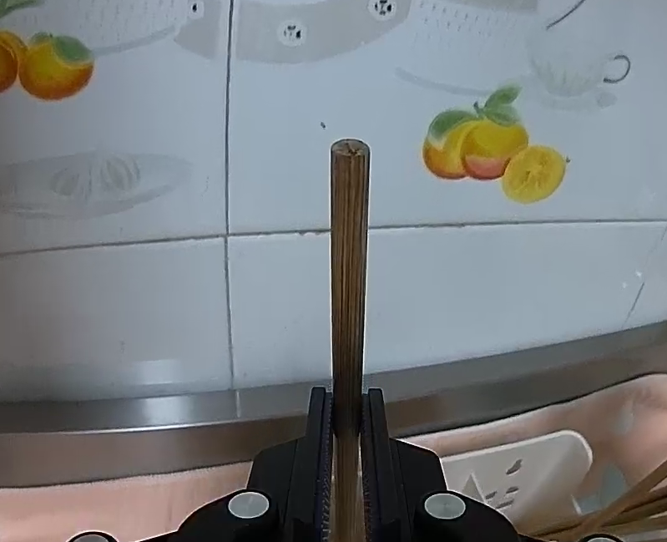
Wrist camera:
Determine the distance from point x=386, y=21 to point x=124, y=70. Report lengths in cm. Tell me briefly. Straight-line distance, point x=386, y=21 to point x=124, y=70: 11.8 centimeters.
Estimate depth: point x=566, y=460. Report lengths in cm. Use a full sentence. Point x=566, y=460 is at a depth of 27.0 centimeters.
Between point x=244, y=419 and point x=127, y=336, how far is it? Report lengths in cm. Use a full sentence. Taking depth into account, point x=127, y=336 and point x=244, y=419 are 8.6 centimeters apart.
